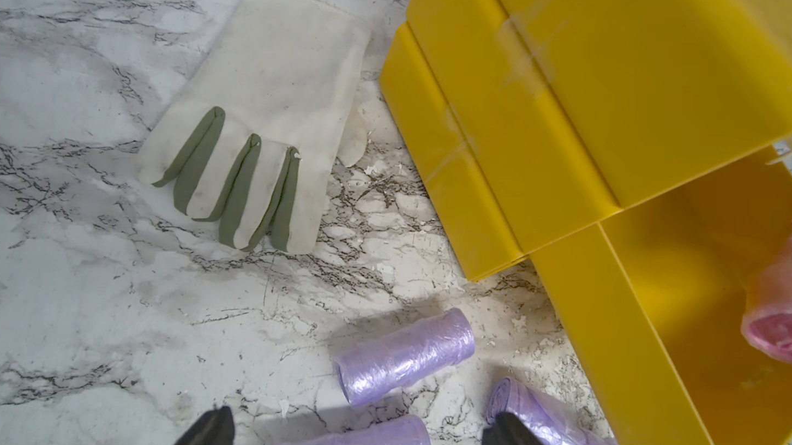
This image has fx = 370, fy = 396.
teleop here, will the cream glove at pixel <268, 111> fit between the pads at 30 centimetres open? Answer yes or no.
yes
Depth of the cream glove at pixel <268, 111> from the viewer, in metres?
about 0.320 metres
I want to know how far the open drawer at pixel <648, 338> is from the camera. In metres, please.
about 0.188 metres
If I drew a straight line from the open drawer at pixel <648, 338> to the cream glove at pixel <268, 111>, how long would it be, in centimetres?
about 29.9 centimetres
